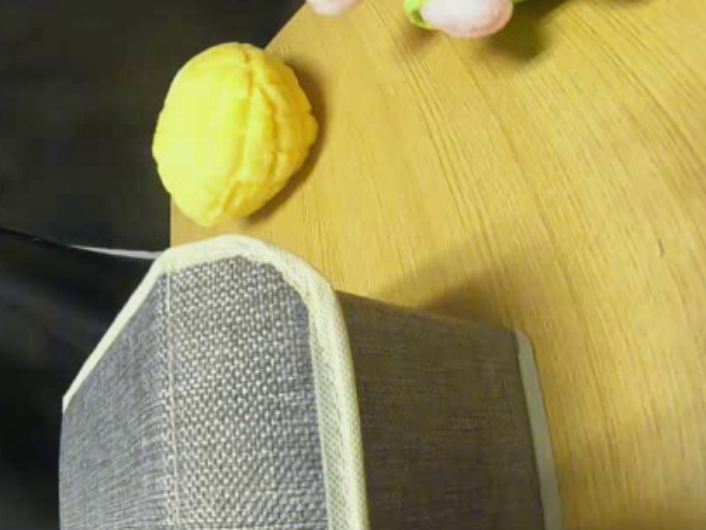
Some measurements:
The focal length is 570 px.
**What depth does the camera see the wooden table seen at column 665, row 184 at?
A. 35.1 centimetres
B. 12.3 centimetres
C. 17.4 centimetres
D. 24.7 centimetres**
D

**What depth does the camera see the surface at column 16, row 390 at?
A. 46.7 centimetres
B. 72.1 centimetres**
B

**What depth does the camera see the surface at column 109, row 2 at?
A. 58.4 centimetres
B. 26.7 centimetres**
A

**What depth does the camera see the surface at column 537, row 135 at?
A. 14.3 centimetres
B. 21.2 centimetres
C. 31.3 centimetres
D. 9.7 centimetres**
C

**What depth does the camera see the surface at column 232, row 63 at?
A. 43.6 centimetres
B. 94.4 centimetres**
A

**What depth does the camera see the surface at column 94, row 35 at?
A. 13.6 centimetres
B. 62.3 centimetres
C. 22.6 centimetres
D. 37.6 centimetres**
B

